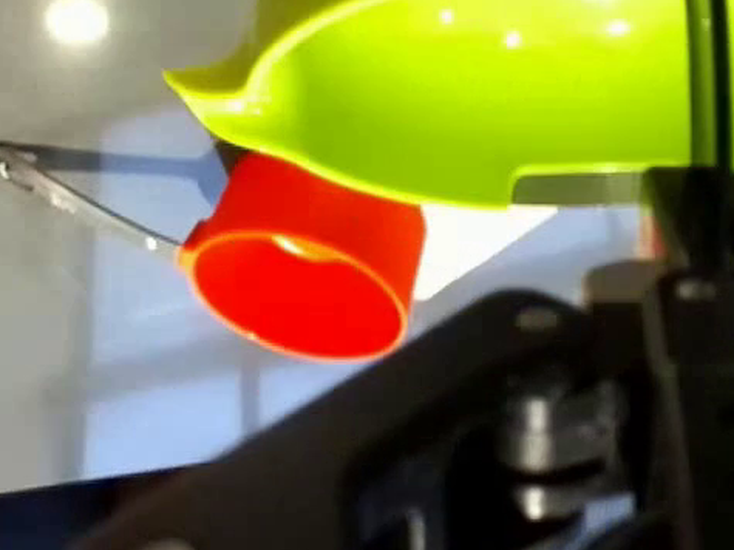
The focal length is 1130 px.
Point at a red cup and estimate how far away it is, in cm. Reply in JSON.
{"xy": [317, 289], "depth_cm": 49.0}
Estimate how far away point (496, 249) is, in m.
0.546
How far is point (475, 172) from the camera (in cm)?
34.4
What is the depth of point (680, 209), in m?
0.152
